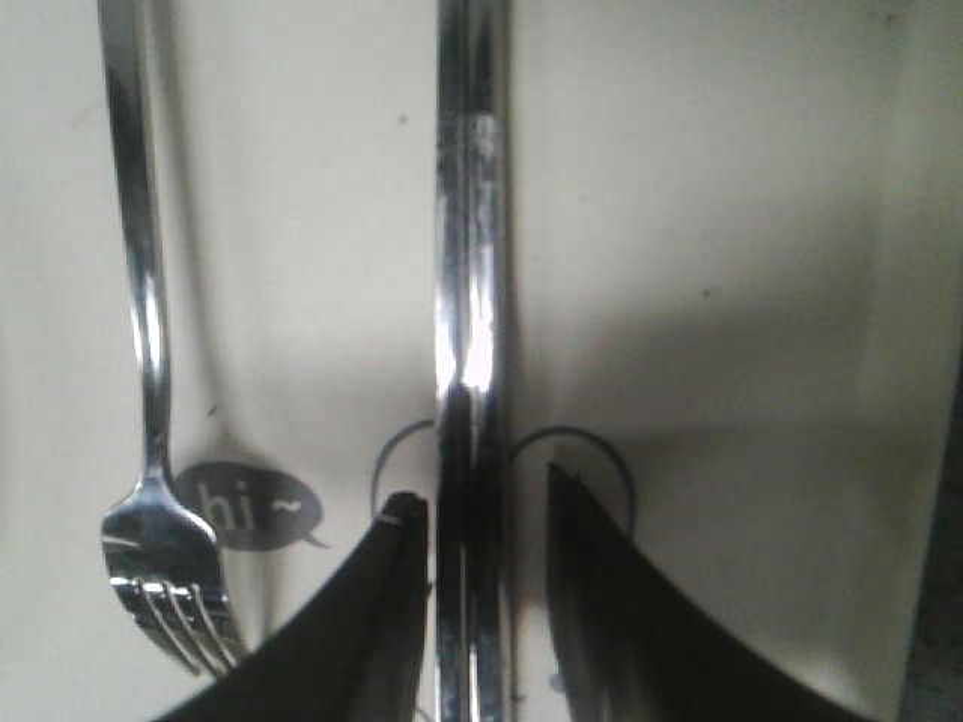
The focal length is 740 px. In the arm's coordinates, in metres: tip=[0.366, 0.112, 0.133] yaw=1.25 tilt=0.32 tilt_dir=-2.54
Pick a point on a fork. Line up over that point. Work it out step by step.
Fork: pixel (161, 552)
Going straight down, the gripper lands at: (511, 520)
Gap right in the picture ≈ -0.063 m
Gap up in the picture ≈ -0.007 m
Picture right, in the arm's axes = (cos(yaw), sin(yaw)) = (cos(1.25), sin(1.25)) = (0.315, 0.949)
Picture up, in the arm's axes = (-sin(yaw), cos(yaw)) = (-0.949, 0.315)
Move = gap right · picture right + gap up · picture up = -0.063 · (0.315, 0.949) + (-0.007) · (-0.949, 0.315) = (-0.013, -0.062) m
New position = tip + move = (0.366, 0.112) + (-0.013, -0.062) = (0.353, 0.050) m
Length of the move = √((-0.013)² + (-0.062)²) = 0.063 m
Lined up before moving (within 0.02 m)? 0.063 ≥ 0.02, so no
